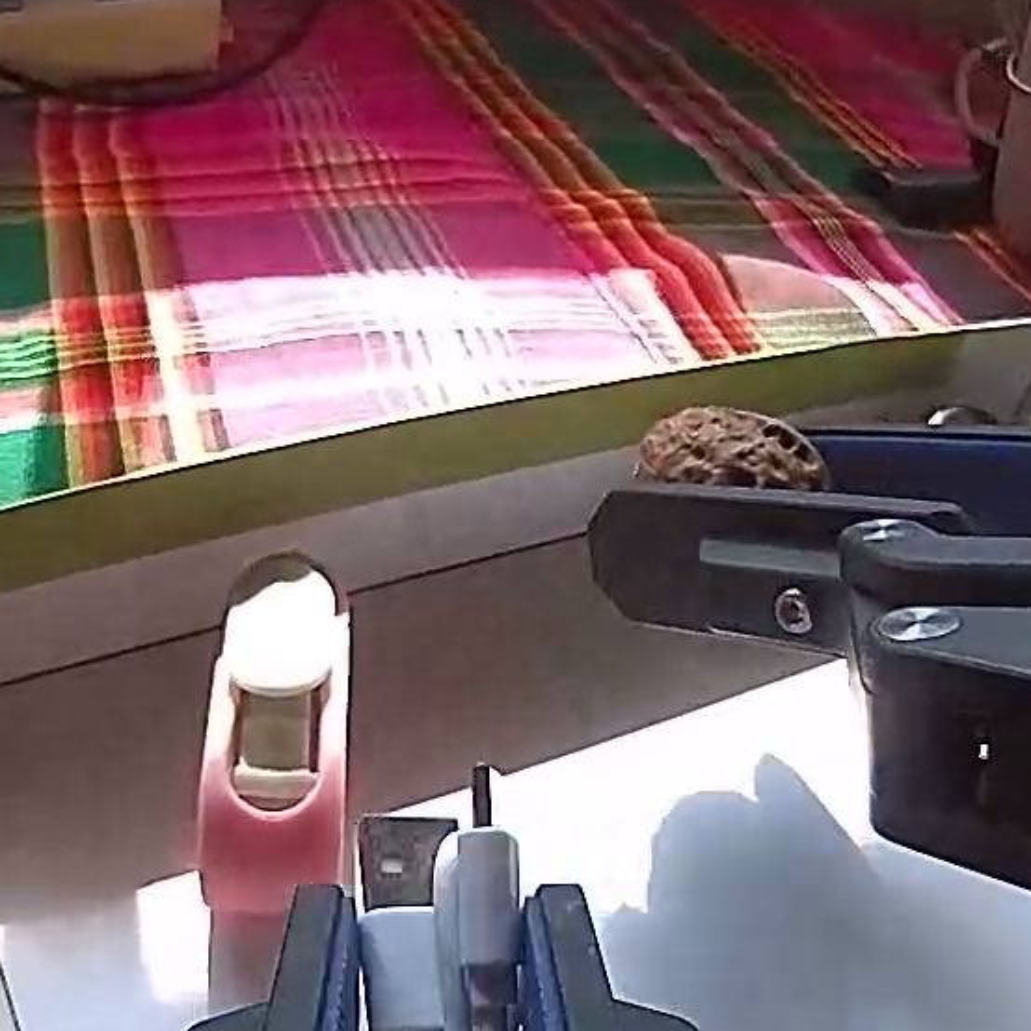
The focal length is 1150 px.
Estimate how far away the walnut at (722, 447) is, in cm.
16.4
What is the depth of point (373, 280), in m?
0.253
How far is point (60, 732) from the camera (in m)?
0.164
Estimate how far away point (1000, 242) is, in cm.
32.7
